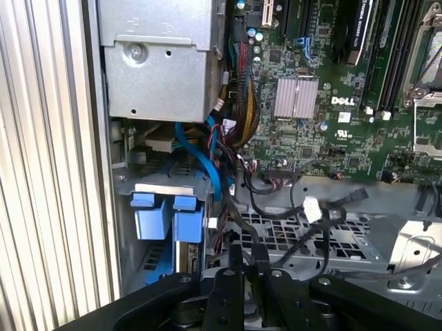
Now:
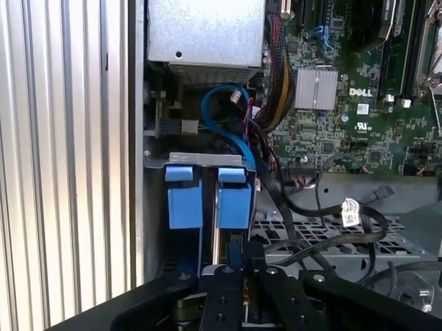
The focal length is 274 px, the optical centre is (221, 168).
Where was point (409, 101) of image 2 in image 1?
[389, 114]
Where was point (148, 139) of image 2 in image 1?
[120, 169]
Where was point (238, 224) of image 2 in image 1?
[192, 239]
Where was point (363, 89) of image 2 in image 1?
[346, 98]
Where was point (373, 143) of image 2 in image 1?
[352, 149]
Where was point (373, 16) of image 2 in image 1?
[347, 38]
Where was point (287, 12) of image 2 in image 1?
[268, 23]
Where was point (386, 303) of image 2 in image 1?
on the gripper
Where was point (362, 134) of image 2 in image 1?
[342, 141]
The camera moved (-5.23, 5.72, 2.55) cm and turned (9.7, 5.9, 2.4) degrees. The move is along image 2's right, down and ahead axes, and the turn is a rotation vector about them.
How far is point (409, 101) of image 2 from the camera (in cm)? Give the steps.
Match in image 1: (389, 114)
Lens distortion: small
Corrected for the turn = (389, 114) rotated by (-9.7, -5.9, -2.4) degrees = (348, 157)
Shift in x = 348 - 409 = -61 px
Pixels from centre = 348 - 221 = 127 px
Depth = (focal length * move right - pixels from centre * move ahead) / shift = (274 * (-5.23) - 127 * 2.55) / (-61) = (-1433.02 - 323.85) / (-61) = -1756.87 / (-61) = 28.8 cm
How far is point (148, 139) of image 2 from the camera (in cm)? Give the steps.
Match in image 1: (120, 169)
Lens distortion: small
Corrected for the turn = (120, 169) rotated by (-9.7, -5.9, -2.4) degrees = (86, 222)
Shift in y = 222 - 139 = 83 px
Pixels from centre = 222 - 168 = 54 px
Depth = (focal length * move down - pixels from centre * move ahead) / shift = (274 * 5.72 - 54 * 2.55) / 83 = (1567.28 - 137.7) / 83 = 1429.58 / 83 = 17.2 cm
